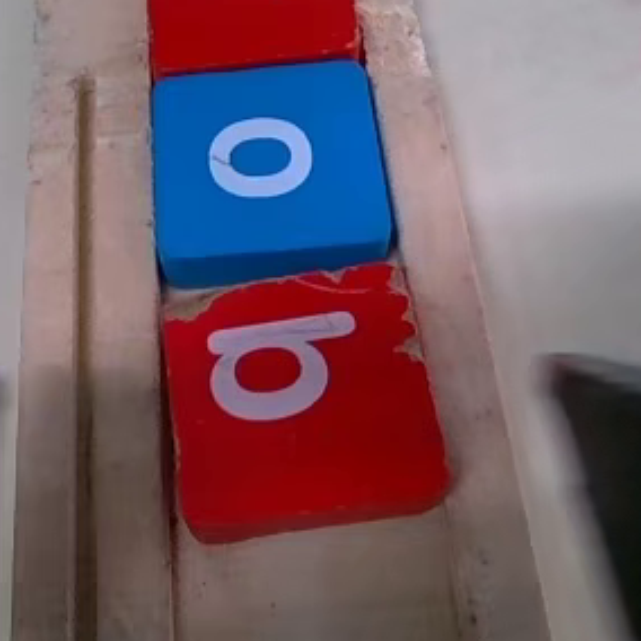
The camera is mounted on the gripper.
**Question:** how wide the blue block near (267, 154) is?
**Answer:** 3.2 centimeters

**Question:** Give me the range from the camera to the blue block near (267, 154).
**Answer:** 12.6 centimeters

